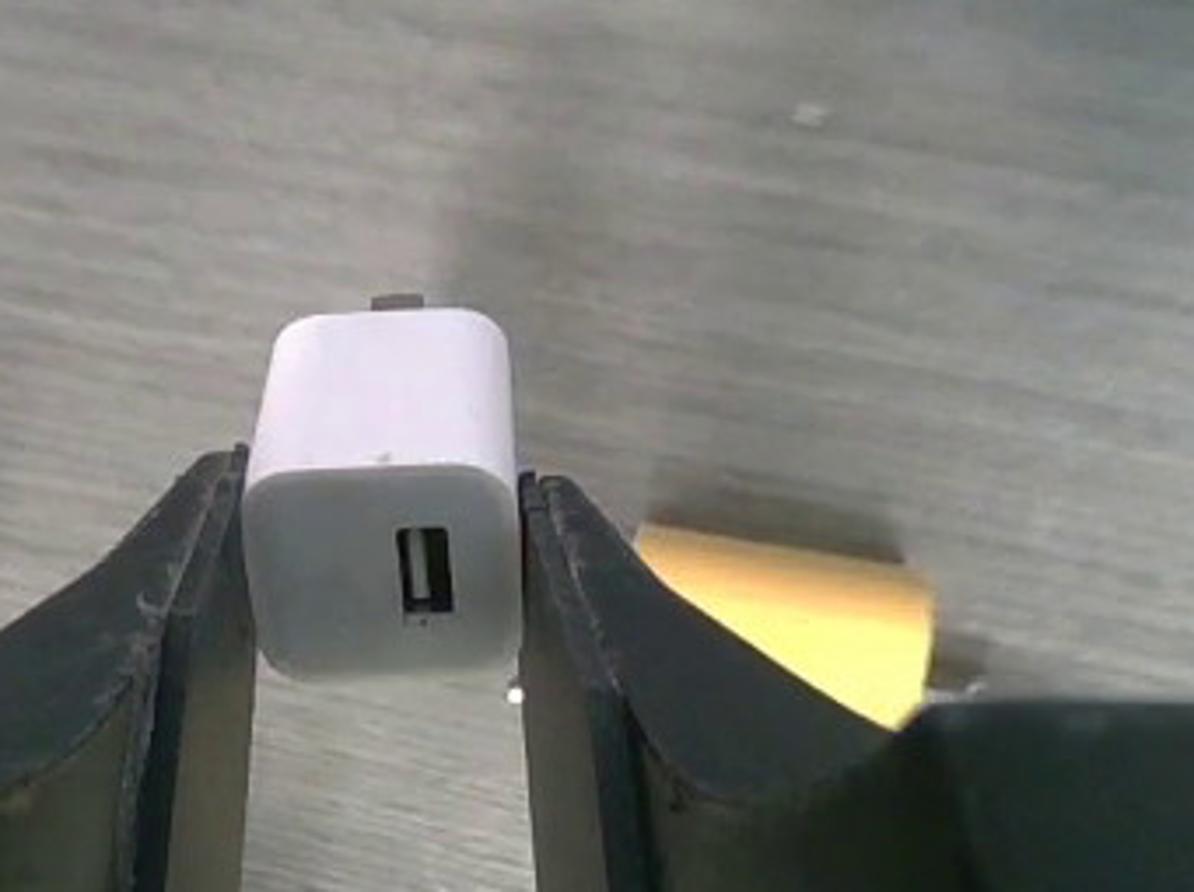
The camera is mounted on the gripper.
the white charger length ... 4 cm
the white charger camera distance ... 12 cm
